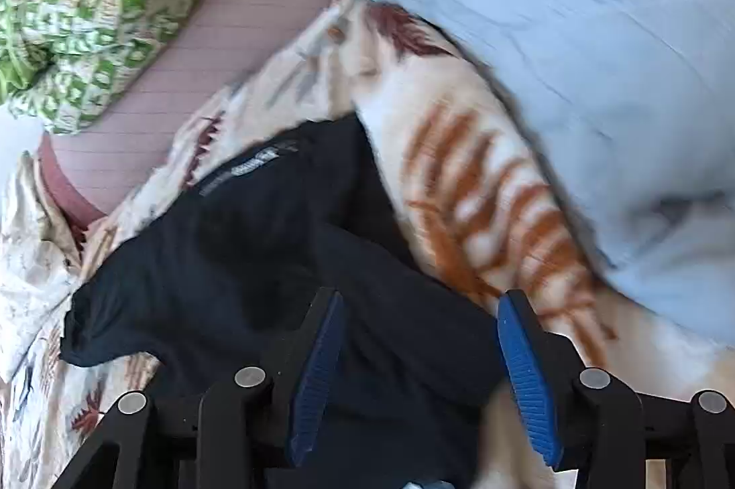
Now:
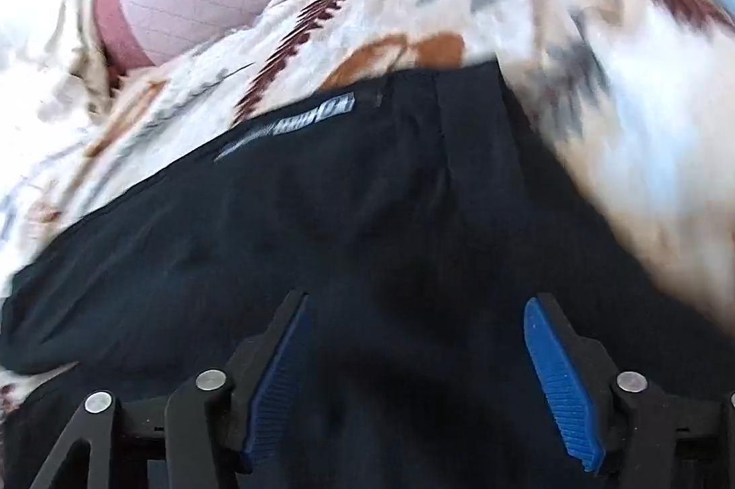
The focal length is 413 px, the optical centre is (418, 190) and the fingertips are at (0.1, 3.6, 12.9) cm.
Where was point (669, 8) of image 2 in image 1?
[395, 51]
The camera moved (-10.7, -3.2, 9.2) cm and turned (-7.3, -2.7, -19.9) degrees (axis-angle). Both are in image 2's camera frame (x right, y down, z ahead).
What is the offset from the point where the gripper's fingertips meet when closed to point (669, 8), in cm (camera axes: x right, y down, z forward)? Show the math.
Same point in image 1: (395, 51)
Lens distortion: too large to triangulate
Depth ≈ 19.2 cm
Right of the camera ≈ 14.7 cm
Down from the camera ≈ -10.7 cm
From the fingertips = (right, down, depth) − fingertips = (14.7, -10.7, 19.2) − (0.1, 3.6, 12.9) = (14.6, -14.3, 6.3) cm
Would closing now pinch that exact spot? no
